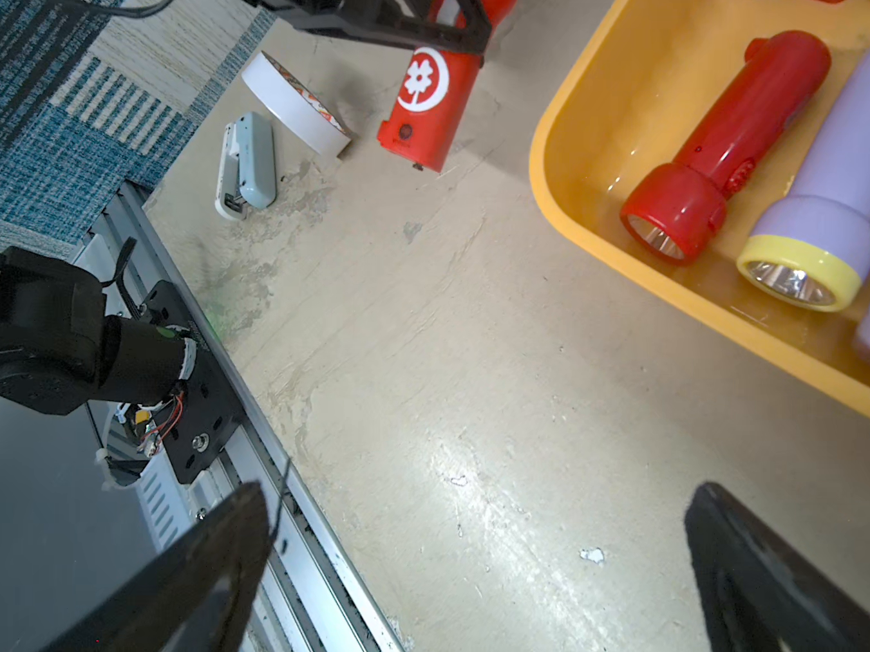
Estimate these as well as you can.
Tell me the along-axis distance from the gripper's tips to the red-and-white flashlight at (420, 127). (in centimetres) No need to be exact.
18 cm
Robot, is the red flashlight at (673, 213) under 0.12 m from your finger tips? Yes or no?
no
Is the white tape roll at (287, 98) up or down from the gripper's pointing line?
up
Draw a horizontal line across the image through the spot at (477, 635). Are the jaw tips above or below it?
above
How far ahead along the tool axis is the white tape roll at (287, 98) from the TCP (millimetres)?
322 mm
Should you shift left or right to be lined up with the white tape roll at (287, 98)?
left
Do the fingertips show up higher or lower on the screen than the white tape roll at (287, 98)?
lower
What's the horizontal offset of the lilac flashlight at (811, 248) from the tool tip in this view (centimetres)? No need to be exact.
right 14 cm
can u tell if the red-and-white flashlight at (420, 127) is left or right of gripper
left
